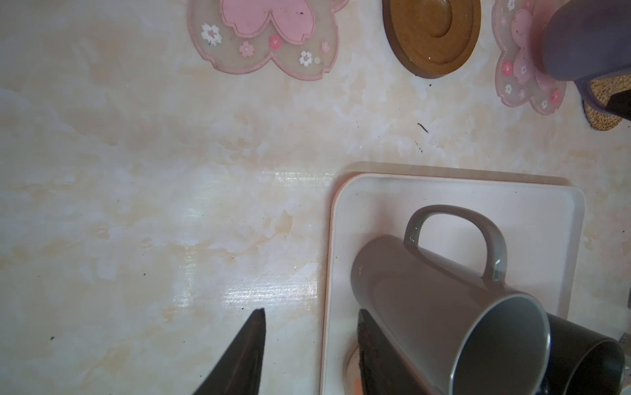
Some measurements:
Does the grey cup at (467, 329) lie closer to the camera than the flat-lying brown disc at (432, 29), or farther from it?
Closer.
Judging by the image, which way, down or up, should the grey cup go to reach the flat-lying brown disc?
Up.
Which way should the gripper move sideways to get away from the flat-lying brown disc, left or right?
Left.
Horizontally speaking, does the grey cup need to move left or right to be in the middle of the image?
Left.
